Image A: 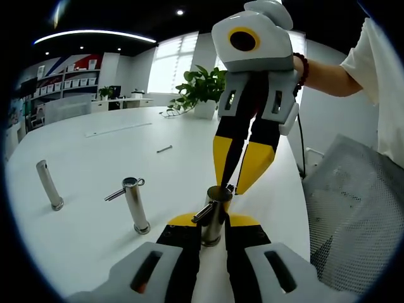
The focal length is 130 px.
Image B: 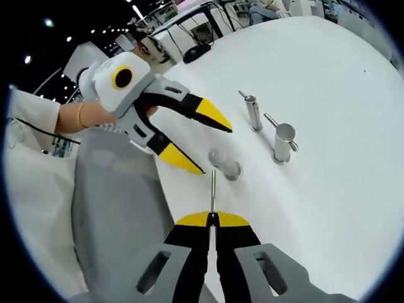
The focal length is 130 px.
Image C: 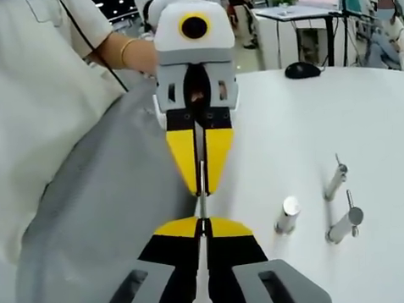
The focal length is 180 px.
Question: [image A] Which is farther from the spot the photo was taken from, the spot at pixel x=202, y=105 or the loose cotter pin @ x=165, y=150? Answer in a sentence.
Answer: Of the spot at pixel x=202, y=105 and the loose cotter pin @ x=165, y=150, the one with the larger depth is the spot at pixel x=202, y=105.

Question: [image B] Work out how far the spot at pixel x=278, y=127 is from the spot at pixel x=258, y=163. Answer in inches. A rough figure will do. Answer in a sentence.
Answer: The segment joining the spot at pixel x=278, y=127 and the spot at pixel x=258, y=163 has a length of 3 inches.

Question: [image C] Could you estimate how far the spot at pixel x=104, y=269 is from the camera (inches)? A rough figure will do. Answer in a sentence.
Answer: The photo places the spot at pixel x=104, y=269 at a depth of 6 inches.

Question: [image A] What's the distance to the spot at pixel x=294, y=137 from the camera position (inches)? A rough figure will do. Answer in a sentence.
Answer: The spot at pixel x=294, y=137 sits 75 inches from the camera.

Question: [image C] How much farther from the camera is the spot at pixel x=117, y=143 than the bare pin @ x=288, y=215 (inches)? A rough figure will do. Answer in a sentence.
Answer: Along the viewing axis, the spot at pixel x=117, y=143 lies beyond the bare pin @ x=288, y=215 by 3 inches.

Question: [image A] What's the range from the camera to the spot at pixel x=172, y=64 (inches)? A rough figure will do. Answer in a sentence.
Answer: The distance from the camera to the spot at pixel x=172, y=64 is 118 inches.

